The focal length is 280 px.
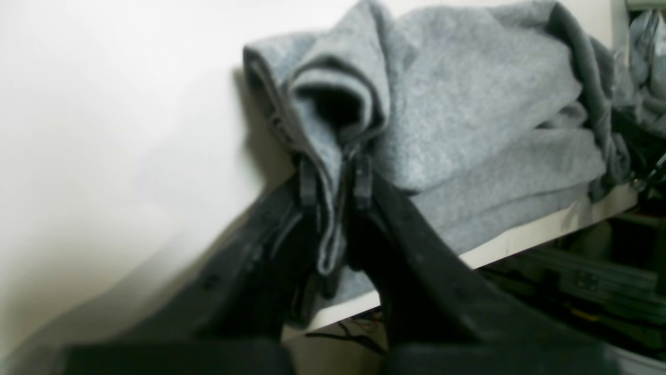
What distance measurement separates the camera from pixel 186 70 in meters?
0.102

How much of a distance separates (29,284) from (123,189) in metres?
0.038

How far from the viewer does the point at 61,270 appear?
0.090 m

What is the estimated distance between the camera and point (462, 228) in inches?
7.44

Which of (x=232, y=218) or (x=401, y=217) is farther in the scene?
(x=232, y=218)

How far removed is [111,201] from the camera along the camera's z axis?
9.4cm

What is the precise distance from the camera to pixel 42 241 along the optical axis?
0.086 meters

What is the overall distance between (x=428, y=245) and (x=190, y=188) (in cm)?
8.8

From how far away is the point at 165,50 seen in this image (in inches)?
3.85

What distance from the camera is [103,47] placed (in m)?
0.089

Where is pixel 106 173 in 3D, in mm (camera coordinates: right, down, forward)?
(-77, -6, 93)

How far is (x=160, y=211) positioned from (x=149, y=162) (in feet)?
0.059

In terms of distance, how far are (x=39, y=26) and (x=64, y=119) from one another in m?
0.027

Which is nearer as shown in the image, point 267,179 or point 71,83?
point 71,83

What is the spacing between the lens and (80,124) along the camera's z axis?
0.088 metres

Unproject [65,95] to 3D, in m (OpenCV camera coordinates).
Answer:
(-0.084, -0.029, 0.085)
